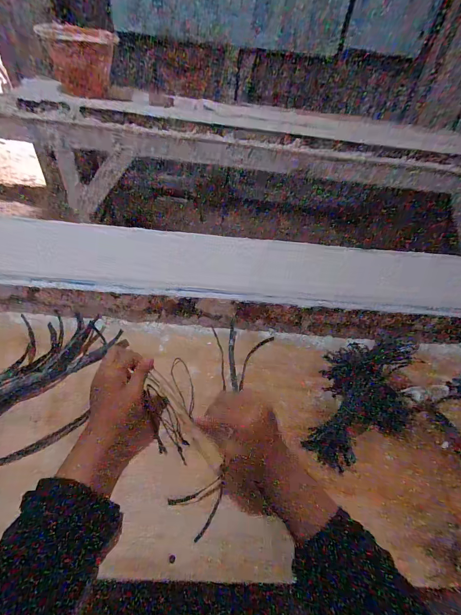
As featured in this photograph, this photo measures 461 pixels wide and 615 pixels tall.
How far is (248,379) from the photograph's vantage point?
483 mm

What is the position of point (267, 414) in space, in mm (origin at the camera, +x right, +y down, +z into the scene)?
(54, 158, 439)

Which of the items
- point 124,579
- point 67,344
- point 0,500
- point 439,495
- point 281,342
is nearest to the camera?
point 124,579

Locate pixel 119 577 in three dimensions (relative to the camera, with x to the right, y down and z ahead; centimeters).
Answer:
(-11.7, 28.4, 27.9)

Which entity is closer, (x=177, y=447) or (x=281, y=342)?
(x=177, y=447)

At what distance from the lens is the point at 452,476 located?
1.237ft

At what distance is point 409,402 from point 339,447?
0.440 ft

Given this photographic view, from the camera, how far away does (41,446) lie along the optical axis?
0.37 metres

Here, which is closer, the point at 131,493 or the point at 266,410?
the point at 131,493

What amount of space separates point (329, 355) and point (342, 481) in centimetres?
20.6

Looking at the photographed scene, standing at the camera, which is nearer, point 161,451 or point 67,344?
point 161,451

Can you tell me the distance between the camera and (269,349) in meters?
0.53

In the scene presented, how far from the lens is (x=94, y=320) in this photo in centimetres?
52.5

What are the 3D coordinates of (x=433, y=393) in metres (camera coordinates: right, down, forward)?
(0.316, 0.136, 0.483)

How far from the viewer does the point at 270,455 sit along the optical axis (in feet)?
1.30

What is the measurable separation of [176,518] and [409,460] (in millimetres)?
318

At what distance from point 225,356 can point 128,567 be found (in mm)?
313

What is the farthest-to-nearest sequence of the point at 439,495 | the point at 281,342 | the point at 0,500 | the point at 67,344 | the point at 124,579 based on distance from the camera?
the point at 281,342 → the point at 67,344 → the point at 439,495 → the point at 0,500 → the point at 124,579

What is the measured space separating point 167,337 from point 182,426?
0.17m

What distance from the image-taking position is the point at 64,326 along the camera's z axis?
20.10 inches

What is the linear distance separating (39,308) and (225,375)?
0.34 metres

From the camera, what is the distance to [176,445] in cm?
38.8

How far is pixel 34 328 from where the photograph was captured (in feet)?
1.62
